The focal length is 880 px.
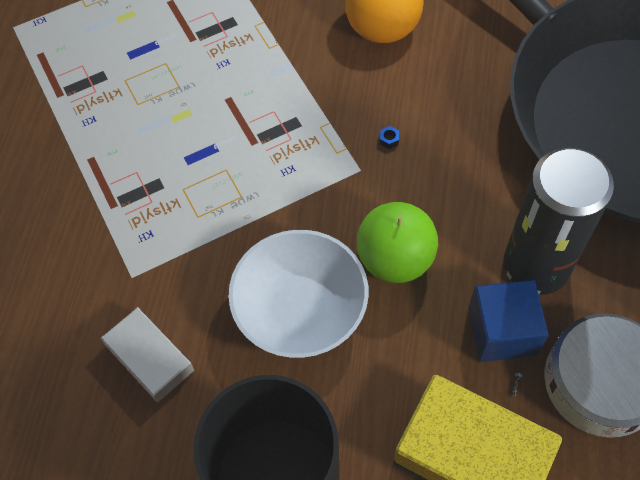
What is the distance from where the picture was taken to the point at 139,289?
700 mm

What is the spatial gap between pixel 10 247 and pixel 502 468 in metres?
0.424

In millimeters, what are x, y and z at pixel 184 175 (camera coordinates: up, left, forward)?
(55, 115, 748)

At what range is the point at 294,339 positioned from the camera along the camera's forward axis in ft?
2.203

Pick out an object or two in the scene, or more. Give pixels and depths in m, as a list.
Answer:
- block [507, 320]: 0.631 m
- nut [389, 142]: 0.748 m

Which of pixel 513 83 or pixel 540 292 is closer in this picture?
pixel 540 292

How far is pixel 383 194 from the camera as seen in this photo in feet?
2.409

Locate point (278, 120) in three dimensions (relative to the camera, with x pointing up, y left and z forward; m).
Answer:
(0.105, 0.036, 0.772)

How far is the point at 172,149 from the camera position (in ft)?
2.495

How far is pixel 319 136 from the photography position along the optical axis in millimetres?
763

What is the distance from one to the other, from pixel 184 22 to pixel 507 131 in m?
0.317

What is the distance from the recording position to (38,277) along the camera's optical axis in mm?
707

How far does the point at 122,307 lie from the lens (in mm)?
693

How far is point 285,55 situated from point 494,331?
0.333 m

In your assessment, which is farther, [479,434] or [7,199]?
[7,199]

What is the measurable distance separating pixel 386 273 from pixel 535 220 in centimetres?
12.1

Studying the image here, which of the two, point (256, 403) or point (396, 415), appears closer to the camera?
point (256, 403)

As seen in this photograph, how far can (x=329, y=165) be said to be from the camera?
749mm
